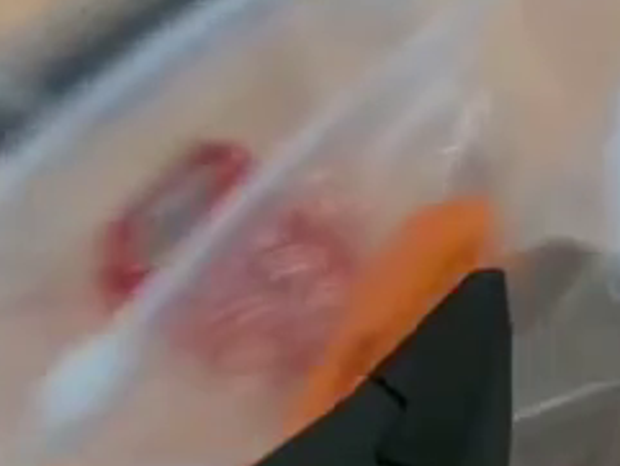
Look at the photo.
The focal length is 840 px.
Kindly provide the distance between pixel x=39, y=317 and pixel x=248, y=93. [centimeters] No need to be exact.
11 centimeters
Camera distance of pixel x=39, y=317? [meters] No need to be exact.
0.32 meters
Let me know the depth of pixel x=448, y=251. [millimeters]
251 millimeters
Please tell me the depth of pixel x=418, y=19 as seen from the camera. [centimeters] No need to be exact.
34 centimeters
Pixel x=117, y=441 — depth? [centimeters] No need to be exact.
31 centimeters
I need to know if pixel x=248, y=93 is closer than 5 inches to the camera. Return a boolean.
false
